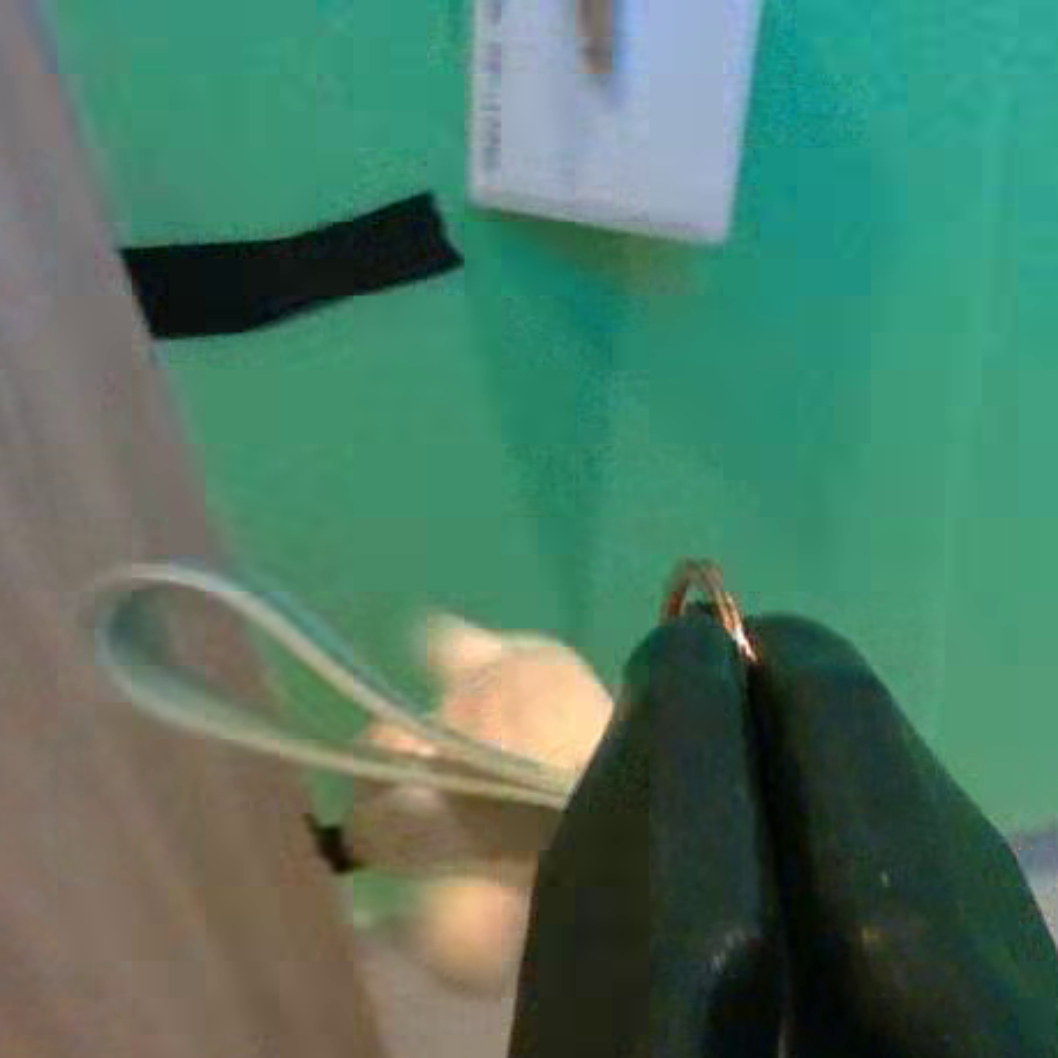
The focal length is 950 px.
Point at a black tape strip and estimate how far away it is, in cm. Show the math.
Position in the image: (204, 287)
Edge pixels: (140, 298), (447, 242)
Size in the image = √((447 - 140)² + (298 - 242)²) = 312 px
Actual size ≈ 5.8 cm
Depth = focal length · actual size / size in the image = 950 · 5.8 / 312 = 17.7 cm
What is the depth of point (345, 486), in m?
0.20
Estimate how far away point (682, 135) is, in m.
0.15
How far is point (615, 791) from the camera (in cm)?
6.7
